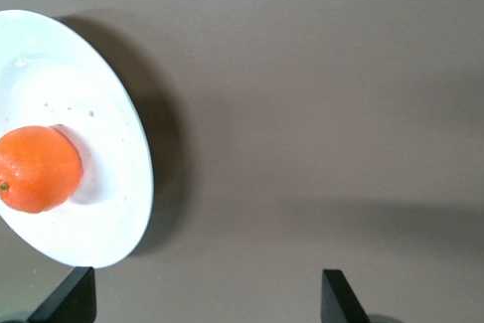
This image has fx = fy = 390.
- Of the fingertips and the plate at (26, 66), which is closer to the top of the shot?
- The plate at (26, 66)
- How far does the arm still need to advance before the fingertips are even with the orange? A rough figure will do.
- Approx. 0.15 m
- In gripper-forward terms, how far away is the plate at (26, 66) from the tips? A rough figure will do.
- Approx. 0.18 m
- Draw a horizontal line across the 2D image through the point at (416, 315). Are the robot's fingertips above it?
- Yes
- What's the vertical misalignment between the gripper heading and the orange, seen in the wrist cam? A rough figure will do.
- Up: 0.02 m
